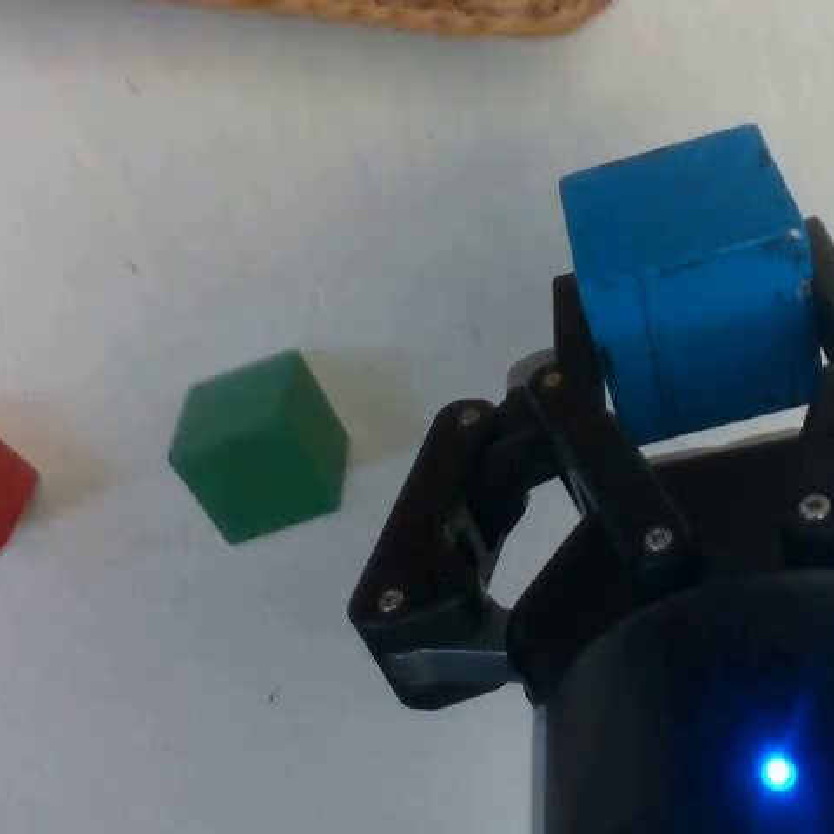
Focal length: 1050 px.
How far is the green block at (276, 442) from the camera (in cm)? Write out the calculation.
Real size ≈ 6.9 cm
Edge pixels: (182, 476), (339, 420)
Apparent size = √((339 - 182)² + (476 - 420)²) = 167 px
Distance = focal length · real size / apparent size = 1050 · 6.9 / 167 = 43.4 cm
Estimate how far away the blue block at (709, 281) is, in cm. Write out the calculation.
Real size ≈ 4.1 cm
Edge pixels: (585, 314), (810, 255)
Apparent size = √((810 - 585)² + (314 - 255)²) = 233 px
Distance = focal length · real size / apparent size = 1050 · 4.1 / 233 = 18.5 cm
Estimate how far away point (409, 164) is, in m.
0.39
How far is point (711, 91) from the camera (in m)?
0.38
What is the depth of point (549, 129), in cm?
38.8
